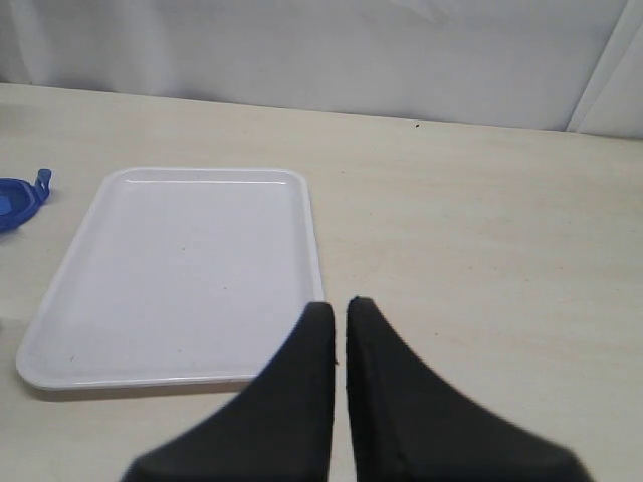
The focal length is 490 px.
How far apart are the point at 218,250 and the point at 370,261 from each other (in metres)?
0.123

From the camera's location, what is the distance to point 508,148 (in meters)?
0.582

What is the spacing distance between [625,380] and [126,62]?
59.8 cm

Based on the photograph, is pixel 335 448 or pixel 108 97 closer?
pixel 335 448

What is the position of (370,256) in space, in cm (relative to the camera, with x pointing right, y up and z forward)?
(4.1, -3.0, 40.8)

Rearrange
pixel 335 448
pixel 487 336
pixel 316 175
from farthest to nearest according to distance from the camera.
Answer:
pixel 316 175, pixel 487 336, pixel 335 448

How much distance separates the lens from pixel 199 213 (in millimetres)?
439

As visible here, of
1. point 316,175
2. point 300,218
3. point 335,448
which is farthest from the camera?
point 316,175

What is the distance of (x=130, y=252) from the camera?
39.3 centimetres

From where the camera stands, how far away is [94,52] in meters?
0.602

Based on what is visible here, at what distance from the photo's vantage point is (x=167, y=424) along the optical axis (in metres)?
0.282

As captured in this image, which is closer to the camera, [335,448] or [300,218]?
[335,448]

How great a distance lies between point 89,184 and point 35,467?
0.896 ft

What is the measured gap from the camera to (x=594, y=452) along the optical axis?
285 millimetres

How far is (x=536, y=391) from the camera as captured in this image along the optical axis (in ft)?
1.033

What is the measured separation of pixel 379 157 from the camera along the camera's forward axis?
54.4cm

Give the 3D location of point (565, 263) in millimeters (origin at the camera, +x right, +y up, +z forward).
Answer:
(205, -36, 418)

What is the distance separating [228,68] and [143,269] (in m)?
0.317

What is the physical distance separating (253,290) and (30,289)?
157 millimetres

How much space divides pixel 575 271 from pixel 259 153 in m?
0.323

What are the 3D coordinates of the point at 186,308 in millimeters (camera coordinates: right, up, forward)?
(-94, -62, 349)

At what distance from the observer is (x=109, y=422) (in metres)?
0.281

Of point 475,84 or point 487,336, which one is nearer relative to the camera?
point 487,336
